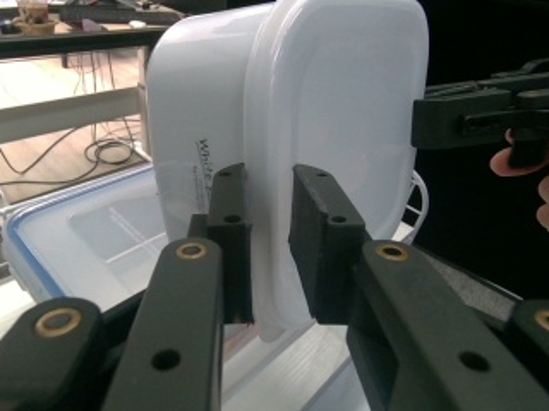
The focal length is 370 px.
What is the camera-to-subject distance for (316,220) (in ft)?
0.299

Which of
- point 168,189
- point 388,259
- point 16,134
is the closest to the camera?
point 388,259

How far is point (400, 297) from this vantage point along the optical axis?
0.066 metres

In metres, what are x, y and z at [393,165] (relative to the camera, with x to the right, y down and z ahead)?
(0.063, -0.021, 0.202)

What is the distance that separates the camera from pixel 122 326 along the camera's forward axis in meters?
0.069

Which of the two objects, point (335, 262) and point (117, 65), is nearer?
point (335, 262)

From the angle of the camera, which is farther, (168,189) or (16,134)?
(16,134)

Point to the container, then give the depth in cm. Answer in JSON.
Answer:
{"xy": [337, 95], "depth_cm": 15.7}

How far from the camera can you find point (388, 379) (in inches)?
2.75

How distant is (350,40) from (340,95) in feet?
0.072

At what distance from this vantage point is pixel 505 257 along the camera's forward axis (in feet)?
2.302

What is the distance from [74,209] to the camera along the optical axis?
0.657 ft

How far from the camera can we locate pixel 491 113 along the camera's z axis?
0.589ft

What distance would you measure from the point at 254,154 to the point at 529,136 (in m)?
0.141

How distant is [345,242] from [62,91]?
2.256 metres

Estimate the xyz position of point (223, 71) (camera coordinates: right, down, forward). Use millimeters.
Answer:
(-19, -49, 136)

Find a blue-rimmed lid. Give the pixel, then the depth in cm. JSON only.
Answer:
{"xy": [79, 238], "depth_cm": 18.3}

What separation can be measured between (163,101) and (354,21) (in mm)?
83

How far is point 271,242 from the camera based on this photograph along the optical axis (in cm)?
13.4
